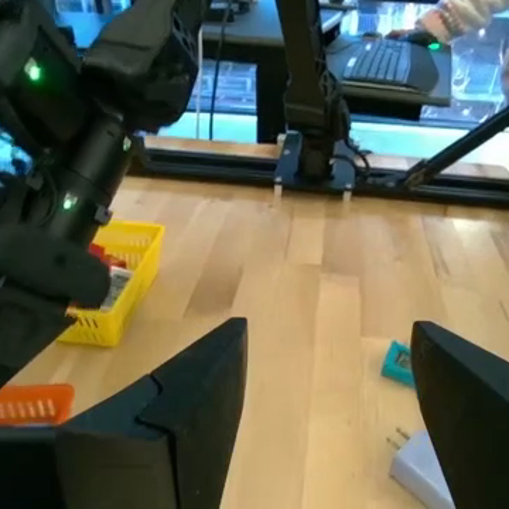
Measured left/right from the fingertips, the orange bin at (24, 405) sits twenty-one centimetres left.
The gripper's remaining advance to be level with the orange bin is eighteen centimetres.
Seen from the wrist camera, the orange bin sits off the gripper axis vertically, at sixteen centimetres down.
